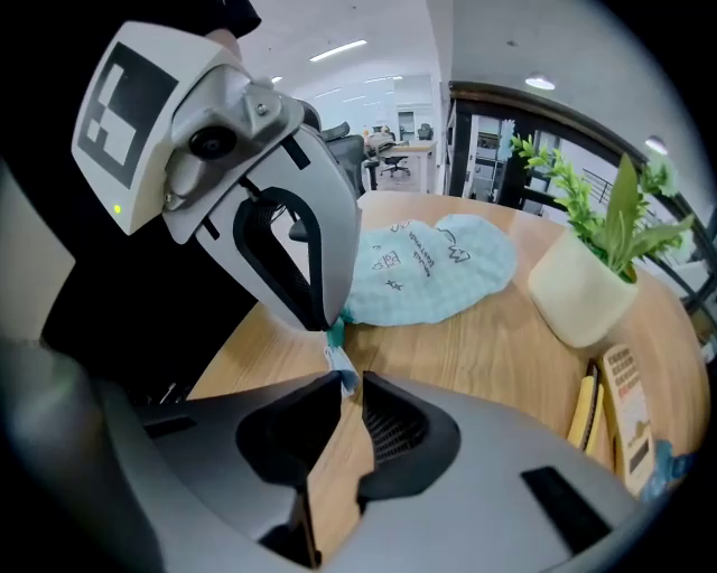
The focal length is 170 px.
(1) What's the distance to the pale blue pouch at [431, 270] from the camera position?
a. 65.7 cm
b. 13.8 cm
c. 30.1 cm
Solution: b. 13.8 cm
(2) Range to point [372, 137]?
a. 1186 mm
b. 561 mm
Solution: a. 1186 mm
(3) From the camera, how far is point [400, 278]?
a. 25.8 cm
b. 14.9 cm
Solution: b. 14.9 cm
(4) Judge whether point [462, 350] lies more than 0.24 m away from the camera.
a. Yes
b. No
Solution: b. No
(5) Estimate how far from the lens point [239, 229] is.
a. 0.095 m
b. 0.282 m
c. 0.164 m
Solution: a. 0.095 m
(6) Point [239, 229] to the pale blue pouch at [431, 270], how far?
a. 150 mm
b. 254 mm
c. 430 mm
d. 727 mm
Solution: a. 150 mm
